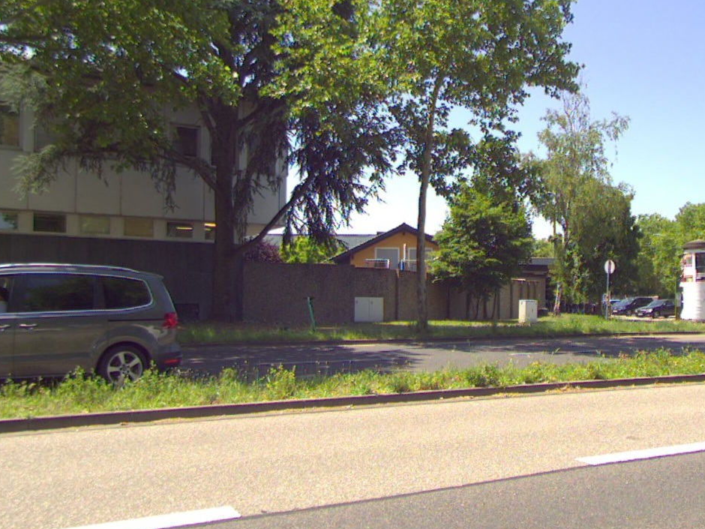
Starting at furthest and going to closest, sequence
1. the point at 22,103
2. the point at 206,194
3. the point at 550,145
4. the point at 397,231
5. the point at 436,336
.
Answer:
the point at 397,231 > the point at 550,145 > the point at 206,194 > the point at 22,103 > the point at 436,336

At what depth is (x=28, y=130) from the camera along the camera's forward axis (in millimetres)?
25406

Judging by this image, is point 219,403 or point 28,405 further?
point 219,403

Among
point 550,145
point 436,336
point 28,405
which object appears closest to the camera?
point 28,405

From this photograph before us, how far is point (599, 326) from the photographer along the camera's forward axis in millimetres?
22702

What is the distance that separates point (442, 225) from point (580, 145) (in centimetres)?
1279

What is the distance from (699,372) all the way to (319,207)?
51.2ft

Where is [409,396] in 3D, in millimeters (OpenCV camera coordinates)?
(737, 1634, 9456)

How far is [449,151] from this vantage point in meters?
21.8

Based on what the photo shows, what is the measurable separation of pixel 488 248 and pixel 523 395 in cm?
2607

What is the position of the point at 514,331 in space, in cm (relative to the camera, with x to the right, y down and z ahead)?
(471, 186, 2126)

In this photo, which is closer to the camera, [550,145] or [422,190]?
[422,190]

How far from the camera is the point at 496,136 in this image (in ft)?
68.1

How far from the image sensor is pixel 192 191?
2788 cm

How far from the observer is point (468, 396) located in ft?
30.6

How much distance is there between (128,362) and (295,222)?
1513 centimetres

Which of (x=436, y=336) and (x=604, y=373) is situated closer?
(x=604, y=373)

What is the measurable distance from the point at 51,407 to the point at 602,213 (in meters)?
38.0

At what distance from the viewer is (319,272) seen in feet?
101

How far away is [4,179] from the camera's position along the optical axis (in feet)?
82.0

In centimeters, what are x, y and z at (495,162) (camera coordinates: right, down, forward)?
(416, -285, 2135)

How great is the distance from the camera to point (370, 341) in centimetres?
1766

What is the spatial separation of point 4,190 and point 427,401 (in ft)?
67.3
